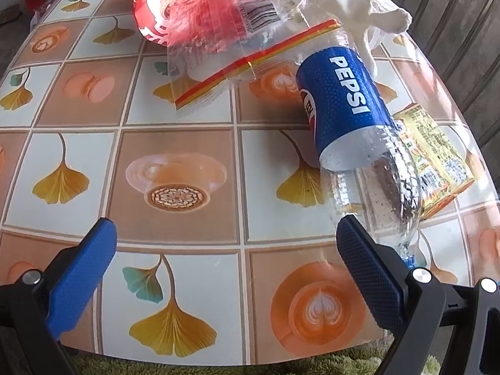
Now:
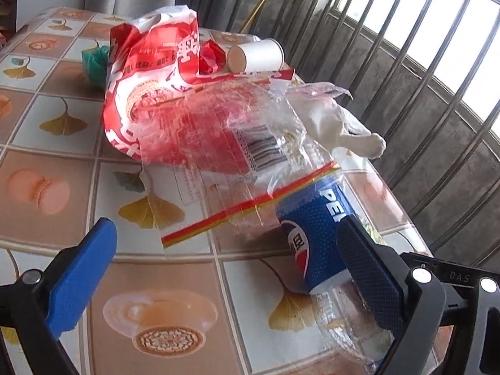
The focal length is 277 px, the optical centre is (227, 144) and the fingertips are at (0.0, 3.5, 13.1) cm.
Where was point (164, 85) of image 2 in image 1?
out of view
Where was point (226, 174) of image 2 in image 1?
[227, 39]
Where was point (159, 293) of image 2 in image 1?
[176, 155]
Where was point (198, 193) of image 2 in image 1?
[203, 59]
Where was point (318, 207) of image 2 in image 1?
[327, 72]
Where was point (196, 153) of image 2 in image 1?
[207, 28]
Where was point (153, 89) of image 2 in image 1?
out of view
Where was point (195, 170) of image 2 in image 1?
[204, 41]
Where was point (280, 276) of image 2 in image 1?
[299, 149]
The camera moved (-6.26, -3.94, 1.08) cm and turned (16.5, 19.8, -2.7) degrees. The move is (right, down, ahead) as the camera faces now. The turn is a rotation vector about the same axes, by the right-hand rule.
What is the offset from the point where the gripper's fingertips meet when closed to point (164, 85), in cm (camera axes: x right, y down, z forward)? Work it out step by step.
Same point in image 1: out of view, so can't triangulate
Depth ≈ 29.6 cm
Right of the camera ≈ -7.0 cm
Down from the camera ≈ -6.6 cm
From the fingertips = (right, down, depth) - fingertips = (-7.0, -6.6, 29.6) - (0.0, 3.5, 13.1) = (-7.0, -10.1, 16.5) cm
Between the fingers? no
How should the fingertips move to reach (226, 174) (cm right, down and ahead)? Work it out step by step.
Same point in image 1: (227, 39)
Lens distortion: small
Corrected for the turn = (227, 39) rotated by (-16.5, -19.8, 2.7) degrees = (133, 118)
Disparity in x = 133 - 226 = -93 px
Pixels from centre = 133 - 227 = -94 px
Depth = (focal length * move right - pixels from centre * move ahead) / disparity = (277 * (-6.26) - (-94) * 1.08) / (-93) = (-1734.02 - (-101.52)) / (-93) = -1632.5 / (-93) = 17.6 cm
Right of the camera = (x - centre x) * depth / focal length = (226 - 227) * 17.6 / 277 = -0.1 cm
Down from the camera = (y - centre y) * depth / focal length = (174 - 144) * 17.6 / 277 = 1.9 cm
From the fingertips = (right, down, depth) - fingertips = (-0.1, 1.9, 17.6) - (0.0, 3.5, 13.1) = (-0.1, -1.6, 4.5) cm
Between the fingers? no
